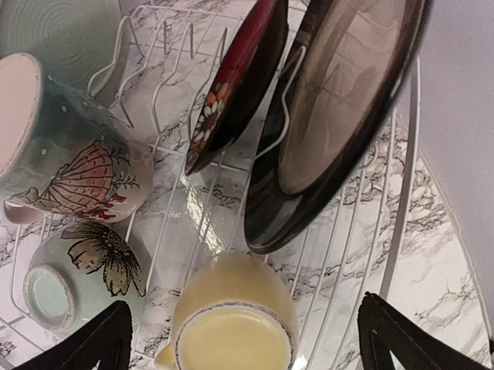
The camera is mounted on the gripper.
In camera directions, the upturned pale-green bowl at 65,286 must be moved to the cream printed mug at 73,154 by 36 millimeters to the right, 87 millimeters up and 31 millimeters back.
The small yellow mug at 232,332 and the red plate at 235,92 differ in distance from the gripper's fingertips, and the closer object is the small yellow mug.
